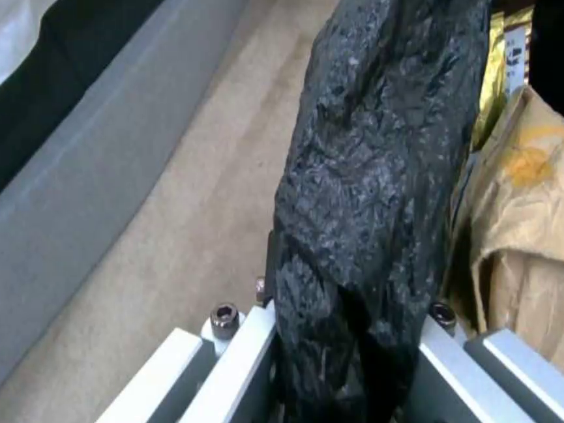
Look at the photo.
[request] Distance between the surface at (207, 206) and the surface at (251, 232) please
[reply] ~101mm
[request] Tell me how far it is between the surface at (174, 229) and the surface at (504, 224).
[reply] ~564mm
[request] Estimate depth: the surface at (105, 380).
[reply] ~492mm
